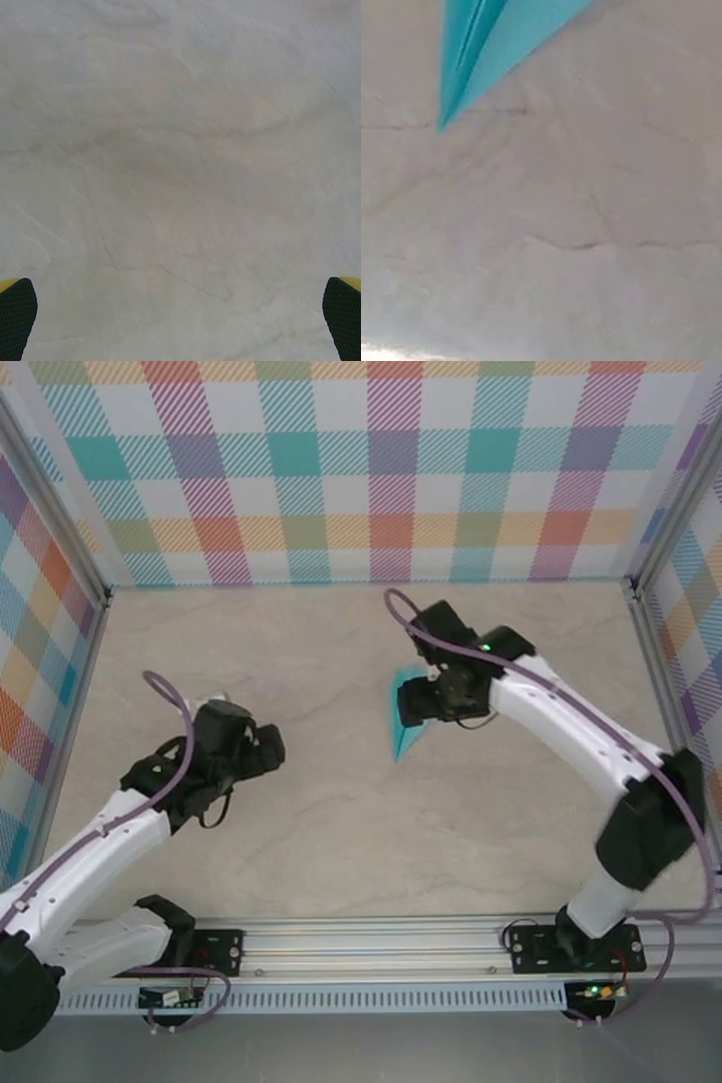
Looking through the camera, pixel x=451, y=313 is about 281 millimeters away.
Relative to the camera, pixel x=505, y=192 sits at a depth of 271 millimeters.
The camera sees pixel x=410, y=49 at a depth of 266 millimeters.
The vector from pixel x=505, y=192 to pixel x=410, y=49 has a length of 63 millimeters.
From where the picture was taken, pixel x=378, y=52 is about 267 millimeters away.
